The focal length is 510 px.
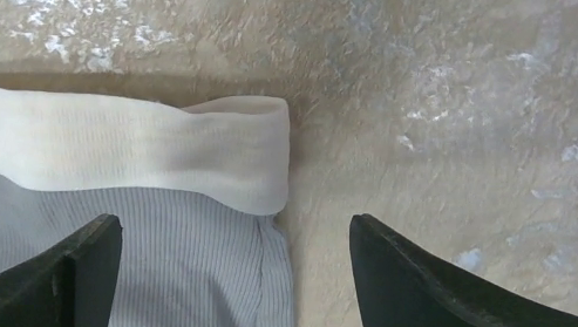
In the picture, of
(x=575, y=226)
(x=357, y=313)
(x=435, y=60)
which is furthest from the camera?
(x=357, y=313)

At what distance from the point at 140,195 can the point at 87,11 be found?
66mm

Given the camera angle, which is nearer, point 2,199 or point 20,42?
point 20,42

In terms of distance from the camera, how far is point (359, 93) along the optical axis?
0.161 metres

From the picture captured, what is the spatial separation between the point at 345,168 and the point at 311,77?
3.3cm

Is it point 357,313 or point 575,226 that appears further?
point 357,313

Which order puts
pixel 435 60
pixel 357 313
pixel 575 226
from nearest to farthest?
pixel 435 60, pixel 575 226, pixel 357 313

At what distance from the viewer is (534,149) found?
0.167 meters

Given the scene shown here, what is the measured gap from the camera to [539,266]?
18.6 centimetres

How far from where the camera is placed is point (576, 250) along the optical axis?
0.599 ft

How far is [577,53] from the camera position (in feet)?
0.502

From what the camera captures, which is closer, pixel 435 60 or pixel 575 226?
pixel 435 60

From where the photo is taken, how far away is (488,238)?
0.598ft

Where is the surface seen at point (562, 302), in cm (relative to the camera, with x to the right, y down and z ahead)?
(9.8, 5.1, 19.3)

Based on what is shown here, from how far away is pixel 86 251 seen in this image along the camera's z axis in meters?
0.111

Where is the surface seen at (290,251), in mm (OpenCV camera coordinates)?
(0, 33, 189)

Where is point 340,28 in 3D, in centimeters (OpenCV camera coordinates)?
(1.5, -4.0, 15.2)

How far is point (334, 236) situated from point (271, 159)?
0.040 m

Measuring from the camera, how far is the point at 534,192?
6.83 inches

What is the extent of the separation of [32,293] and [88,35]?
0.098 m

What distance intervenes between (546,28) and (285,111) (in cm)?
7.7

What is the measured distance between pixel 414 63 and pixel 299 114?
0.124 feet

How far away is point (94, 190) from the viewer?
0.592 feet
